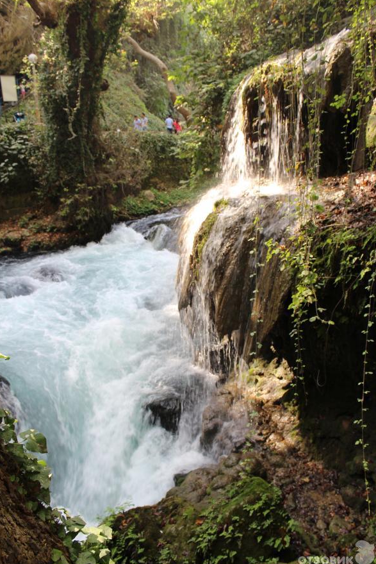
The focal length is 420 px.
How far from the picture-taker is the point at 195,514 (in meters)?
3.93

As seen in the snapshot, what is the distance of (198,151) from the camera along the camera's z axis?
394 inches

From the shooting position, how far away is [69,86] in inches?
442

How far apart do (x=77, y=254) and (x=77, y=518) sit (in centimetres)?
956

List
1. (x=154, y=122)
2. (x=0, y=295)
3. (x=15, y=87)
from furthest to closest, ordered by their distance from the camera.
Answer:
1. (x=154, y=122)
2. (x=15, y=87)
3. (x=0, y=295)

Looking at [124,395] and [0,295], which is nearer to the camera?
[124,395]

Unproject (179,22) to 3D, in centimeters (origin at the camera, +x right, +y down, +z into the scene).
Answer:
(-51, -1482, 2411)

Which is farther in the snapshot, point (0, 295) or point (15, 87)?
point (15, 87)

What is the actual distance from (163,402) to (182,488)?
154cm

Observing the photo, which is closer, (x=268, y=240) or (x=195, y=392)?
(x=268, y=240)

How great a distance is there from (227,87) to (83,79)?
4.31m

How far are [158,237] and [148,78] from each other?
15.3 m

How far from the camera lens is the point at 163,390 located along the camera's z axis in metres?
6.18

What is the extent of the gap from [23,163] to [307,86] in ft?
30.8

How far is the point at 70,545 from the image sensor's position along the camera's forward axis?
2369 millimetres

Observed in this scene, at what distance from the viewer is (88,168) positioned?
12054mm

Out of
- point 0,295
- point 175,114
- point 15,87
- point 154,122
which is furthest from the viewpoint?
point 175,114

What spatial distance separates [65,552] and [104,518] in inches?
86.2

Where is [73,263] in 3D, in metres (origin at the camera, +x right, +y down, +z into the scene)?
(-2.91, -0.48, 10.79)

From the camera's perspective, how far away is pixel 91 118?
39.4 ft

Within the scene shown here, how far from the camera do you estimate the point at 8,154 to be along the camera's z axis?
1237cm

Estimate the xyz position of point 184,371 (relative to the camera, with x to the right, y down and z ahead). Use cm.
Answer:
(-5, 139, 660)

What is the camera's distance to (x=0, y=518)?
77.0 inches
